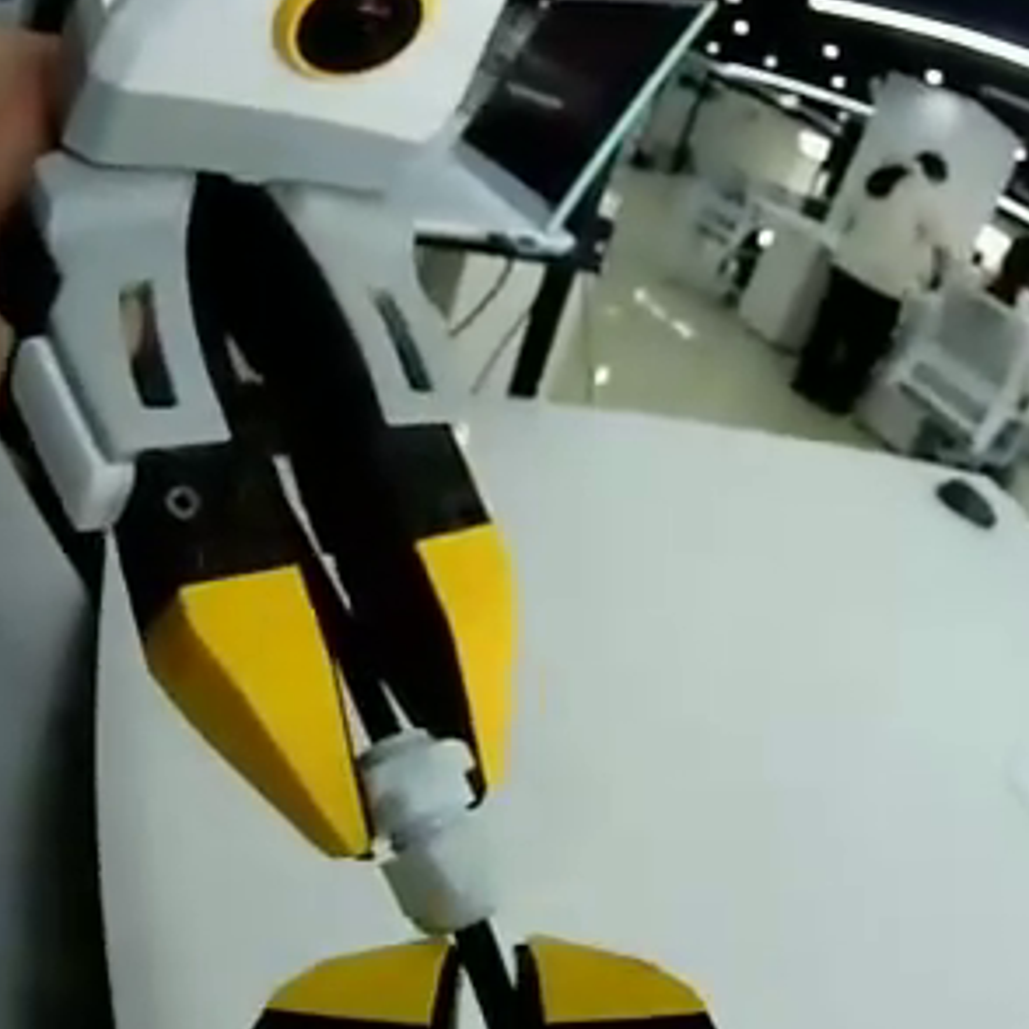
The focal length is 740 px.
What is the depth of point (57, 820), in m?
0.264
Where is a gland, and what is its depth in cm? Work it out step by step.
Location: (428, 803)
Edges: (385, 846), (480, 819)
Apparent size = sqrt((480 - 385)^2 + (846 - 819)^2) = 99 px
Actual size ≈ 1.6 cm
Depth = focal length * actual size / apparent size = 740 * 1.6 / 99 = 12.0 cm
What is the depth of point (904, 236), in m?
2.663
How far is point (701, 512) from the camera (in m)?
0.583
